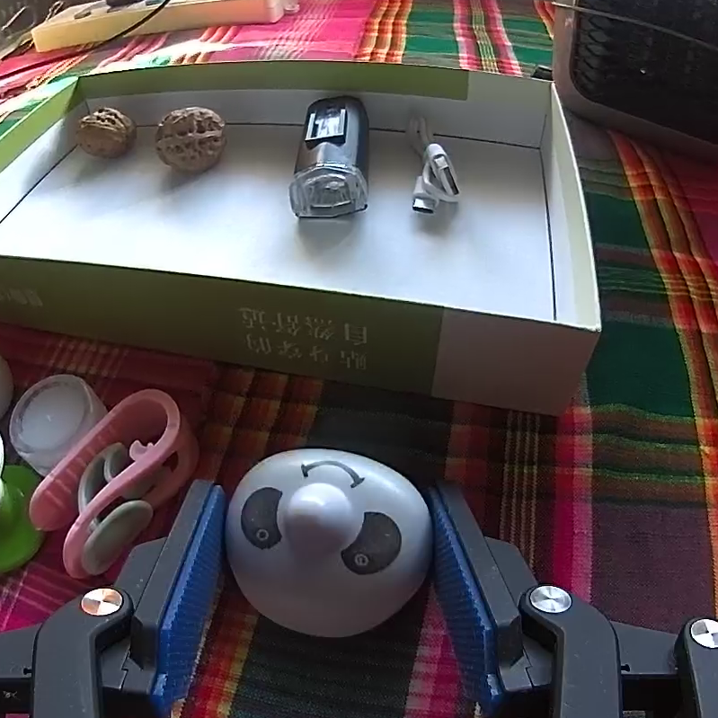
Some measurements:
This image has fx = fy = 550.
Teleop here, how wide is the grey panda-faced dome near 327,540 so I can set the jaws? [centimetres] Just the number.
4.3
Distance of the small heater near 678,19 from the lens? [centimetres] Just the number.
17.4
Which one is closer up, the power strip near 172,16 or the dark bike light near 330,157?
dark bike light
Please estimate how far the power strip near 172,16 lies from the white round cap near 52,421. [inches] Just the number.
15.8
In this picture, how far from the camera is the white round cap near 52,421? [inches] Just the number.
5.3
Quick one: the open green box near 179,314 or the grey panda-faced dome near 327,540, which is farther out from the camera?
open green box
